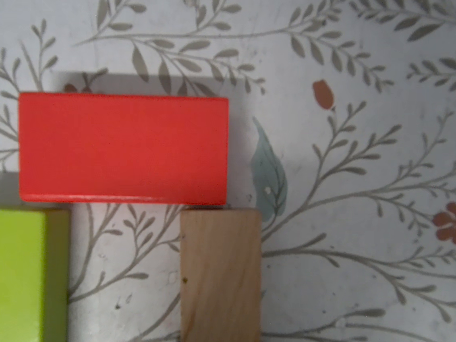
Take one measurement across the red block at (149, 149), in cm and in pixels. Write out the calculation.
True size ≈ 6.0 cm
Opposite edges: (19, 146), (228, 151)
Size in pixels = √((228 − 19)² + (151 − 146)²) = 209 px
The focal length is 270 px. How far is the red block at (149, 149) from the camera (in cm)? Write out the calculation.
Distance = focal length × true size ÷ size in pixels = 270 × 6.0 ÷ 209 = 7.8 cm
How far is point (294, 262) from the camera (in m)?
0.10
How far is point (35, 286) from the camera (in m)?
0.08
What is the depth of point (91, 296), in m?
0.10
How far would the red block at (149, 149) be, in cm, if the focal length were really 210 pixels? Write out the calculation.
Distance = focal length × true size ÷ size in pixels = 210 × 6.0 ÷ 209 = 6.0 cm
